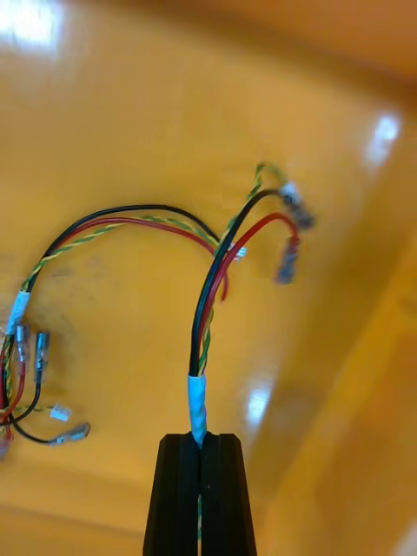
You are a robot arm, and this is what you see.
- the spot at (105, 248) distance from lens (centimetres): 14.2
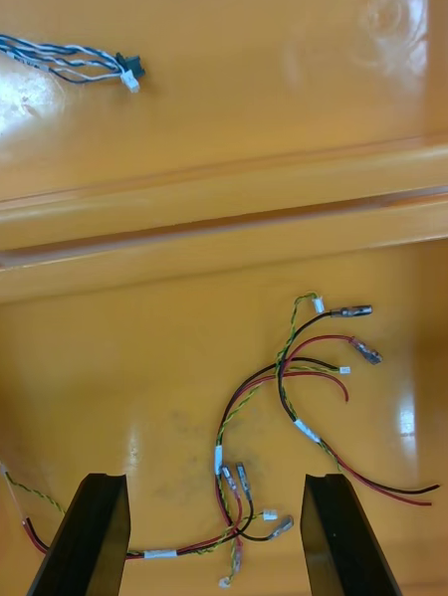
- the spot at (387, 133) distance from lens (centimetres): 19.6
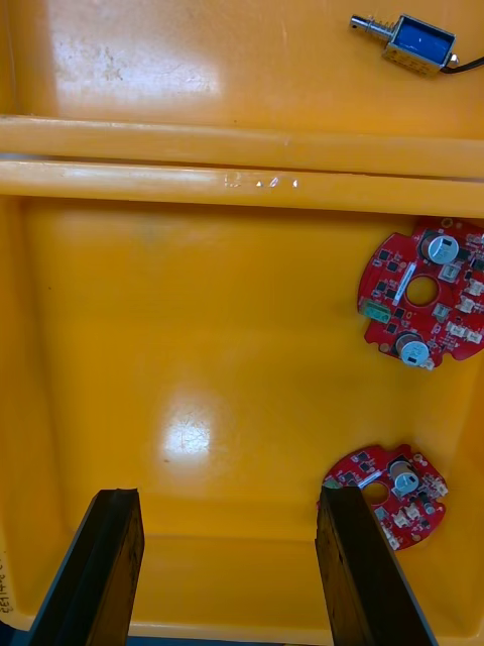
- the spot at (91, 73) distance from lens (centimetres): 21.3
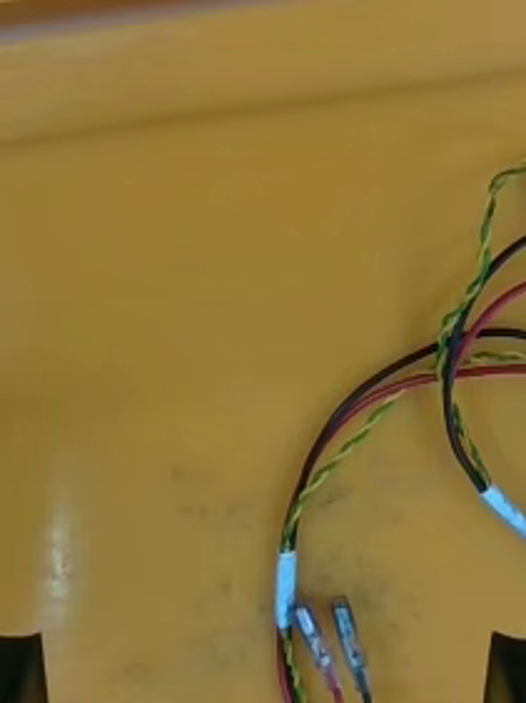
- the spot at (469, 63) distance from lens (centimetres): 13.6
